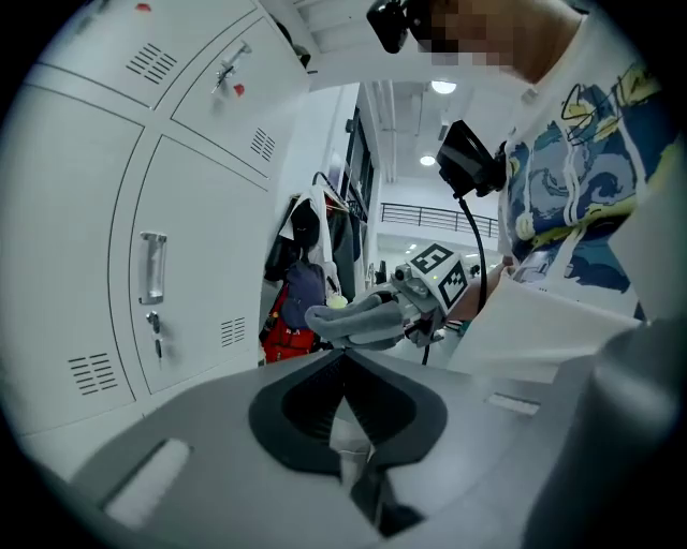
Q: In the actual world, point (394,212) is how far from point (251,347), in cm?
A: 606.8
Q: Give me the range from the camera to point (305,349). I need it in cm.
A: 86.0
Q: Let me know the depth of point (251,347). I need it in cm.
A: 38.3
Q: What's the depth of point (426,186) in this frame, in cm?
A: 516.8
